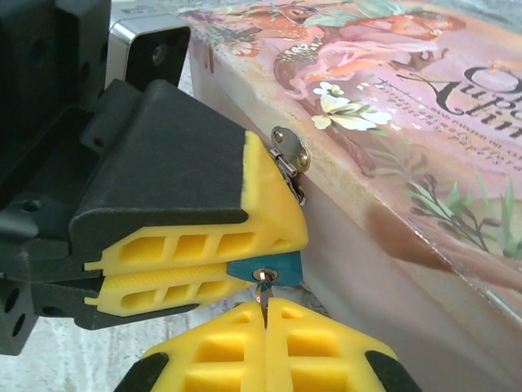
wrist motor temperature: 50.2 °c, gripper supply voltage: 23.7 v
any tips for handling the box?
keep it steady and go easy on the latch.
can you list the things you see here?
there's a pink floral box with a metal latch, a small teal piece with a key-like metal bit, a black and yellow robot gripper, and another pair of yellow fingers at the bottom.
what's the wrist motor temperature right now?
50.2 °c
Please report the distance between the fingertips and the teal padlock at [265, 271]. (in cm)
approx. 1.4 cm
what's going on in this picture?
two grippers with yellow fingers are working around a small teal piece with a metal bit, next to a pink flowery box with a metal latch.
